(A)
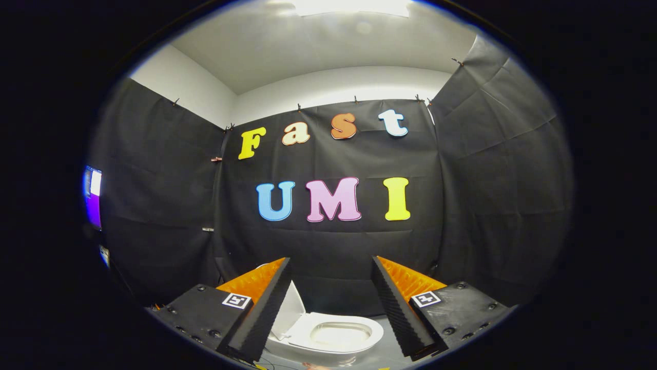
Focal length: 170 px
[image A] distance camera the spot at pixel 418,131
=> It's 102.8 centimetres away.
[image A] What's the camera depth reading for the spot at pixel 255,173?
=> 124.6 centimetres or so.
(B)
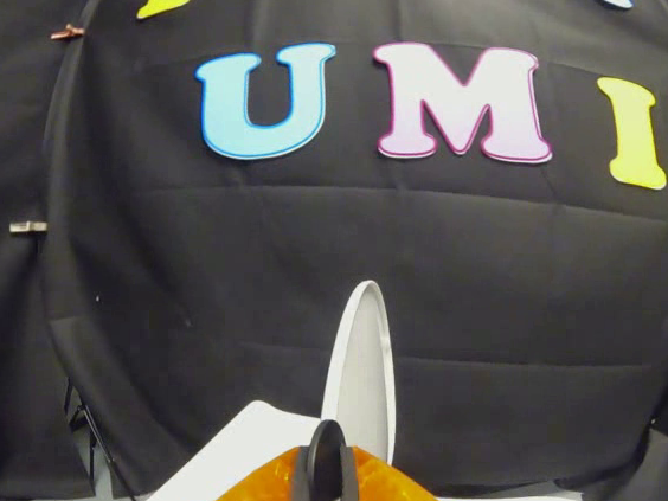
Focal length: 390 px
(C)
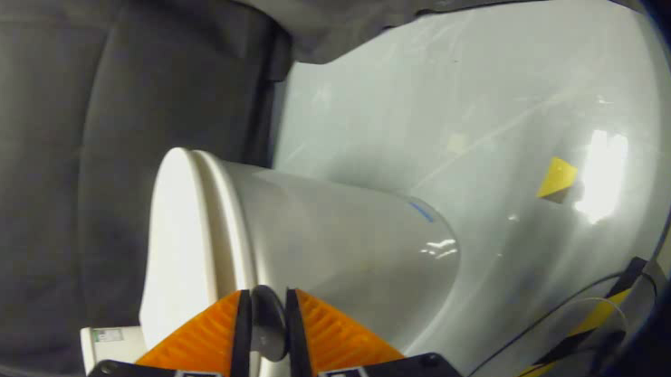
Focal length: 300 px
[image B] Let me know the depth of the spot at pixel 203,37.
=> Its depth is about 82.2 centimetres.
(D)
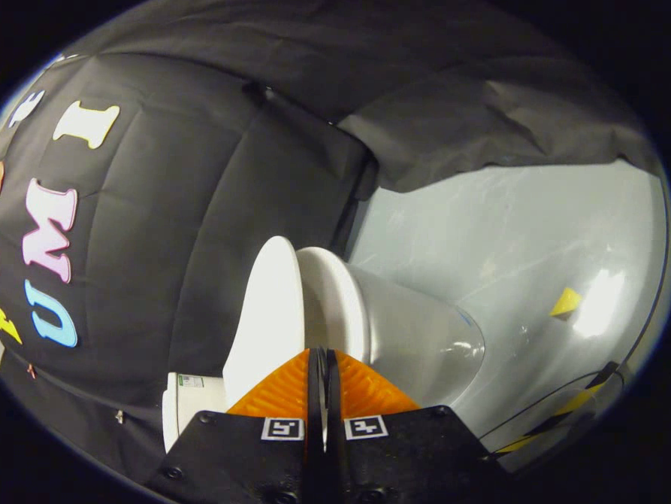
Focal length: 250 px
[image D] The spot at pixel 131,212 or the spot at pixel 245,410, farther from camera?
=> The spot at pixel 131,212 lies farther out.
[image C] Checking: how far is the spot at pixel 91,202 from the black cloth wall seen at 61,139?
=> I get 18.9 centimetres.
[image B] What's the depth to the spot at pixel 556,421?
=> Roughly 68.9 centimetres.
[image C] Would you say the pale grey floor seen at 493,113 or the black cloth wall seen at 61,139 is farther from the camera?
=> Farther: the black cloth wall
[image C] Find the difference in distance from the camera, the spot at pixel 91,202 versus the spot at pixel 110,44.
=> The spot at pixel 91,202 is 9.9 centimetres farther back.
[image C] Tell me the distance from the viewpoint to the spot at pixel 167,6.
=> Estimated at 47.7 centimetres.
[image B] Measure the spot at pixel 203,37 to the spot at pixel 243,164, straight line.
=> Roughly 45.5 centimetres in a straight line.
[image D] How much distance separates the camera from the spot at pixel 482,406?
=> About 29.5 centimetres from the camera.
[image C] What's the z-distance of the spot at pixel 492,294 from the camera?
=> The camera is 33.8 centimetres from the spot at pixel 492,294.
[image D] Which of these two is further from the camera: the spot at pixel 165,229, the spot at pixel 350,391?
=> The spot at pixel 165,229 is the more distant one.
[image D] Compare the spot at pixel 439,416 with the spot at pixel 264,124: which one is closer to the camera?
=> The spot at pixel 439,416, by the look of it.
